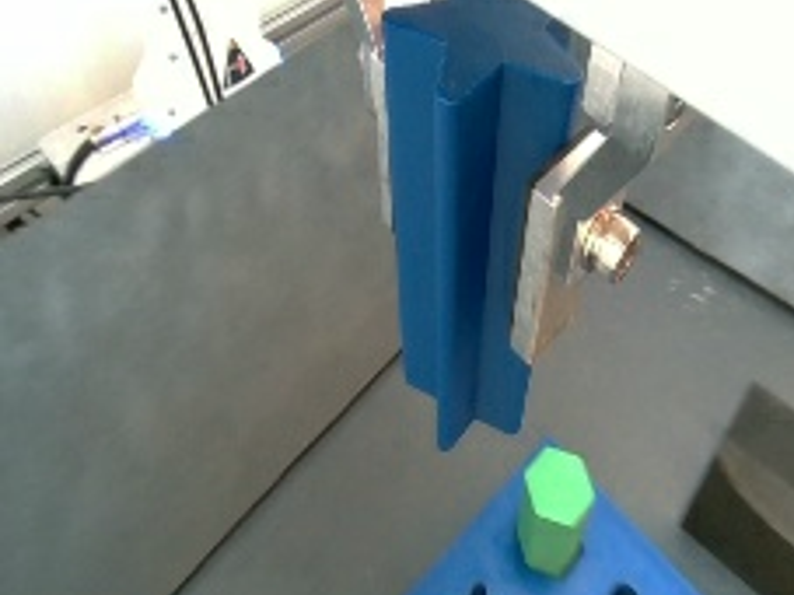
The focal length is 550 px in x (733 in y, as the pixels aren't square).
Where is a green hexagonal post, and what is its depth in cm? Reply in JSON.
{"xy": [550, 512], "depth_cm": 31.2}
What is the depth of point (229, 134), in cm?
41.7
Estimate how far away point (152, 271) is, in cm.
38.6
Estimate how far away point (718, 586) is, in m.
0.393
